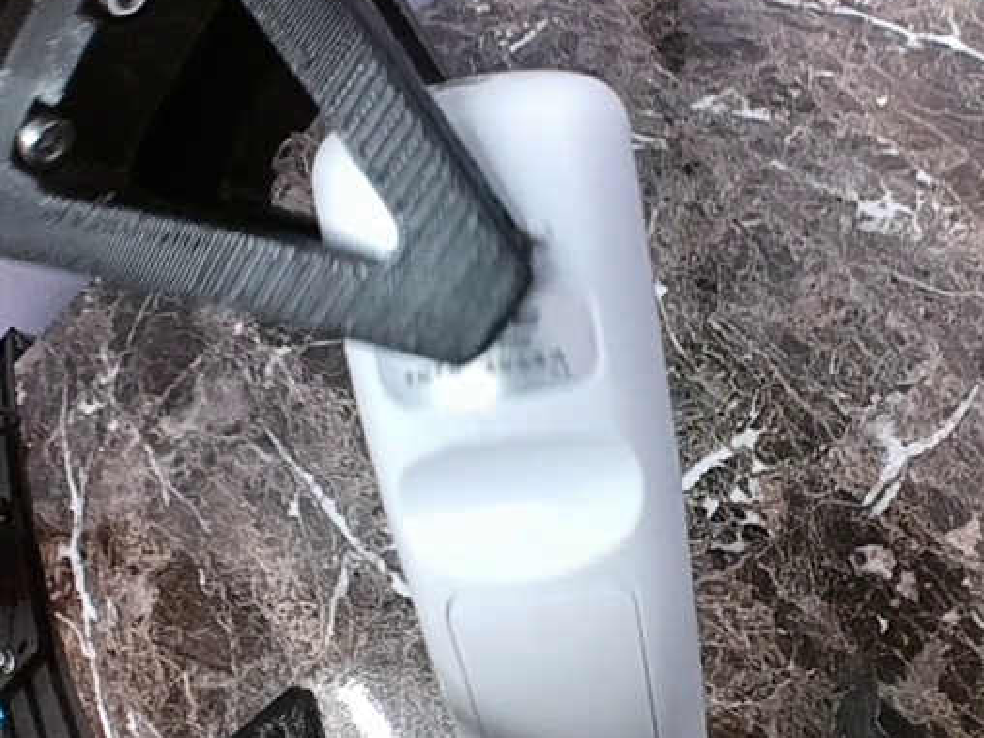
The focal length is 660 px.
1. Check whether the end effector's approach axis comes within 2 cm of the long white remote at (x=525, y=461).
Nope
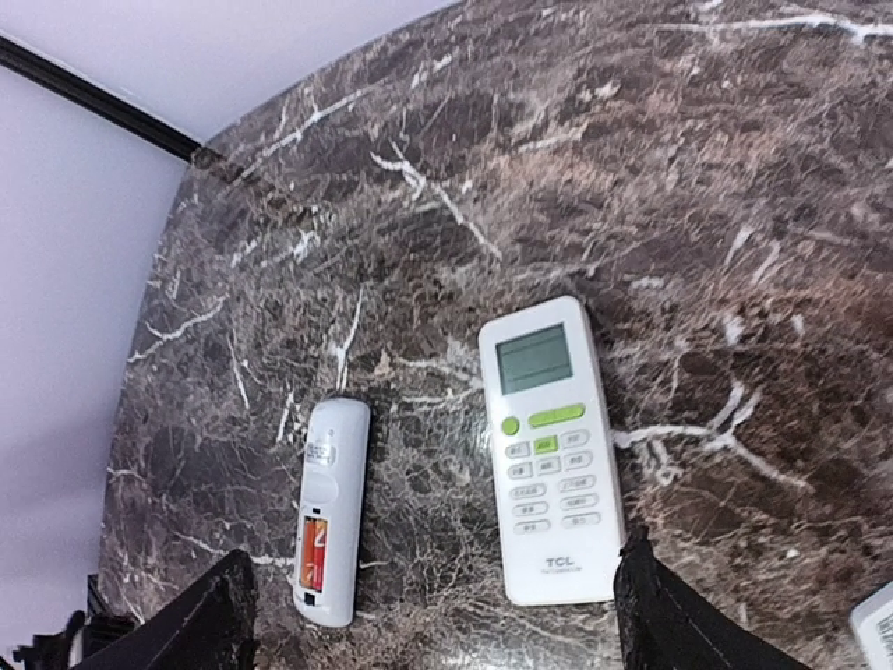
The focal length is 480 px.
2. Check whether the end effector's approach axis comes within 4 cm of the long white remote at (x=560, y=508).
Nope
